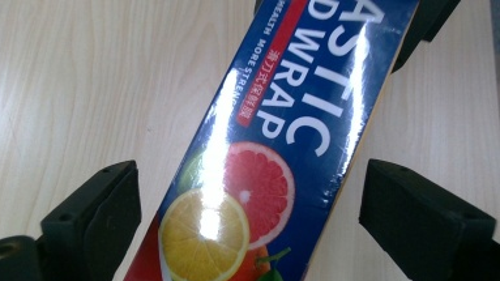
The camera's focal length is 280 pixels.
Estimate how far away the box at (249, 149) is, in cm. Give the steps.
True size ~ 5.0 cm
Opposite edges: (199, 126), (339, 191)
Apparent size = sqrt((339 - 199)**2 + (191 - 126)**2) = 154 px
Distance from the camera = focal length * true size / apparent size = 280 * 5.0 / 154 = 9.1 cm
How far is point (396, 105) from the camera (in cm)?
22.9
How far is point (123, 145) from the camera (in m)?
0.241
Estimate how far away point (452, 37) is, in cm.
23.8
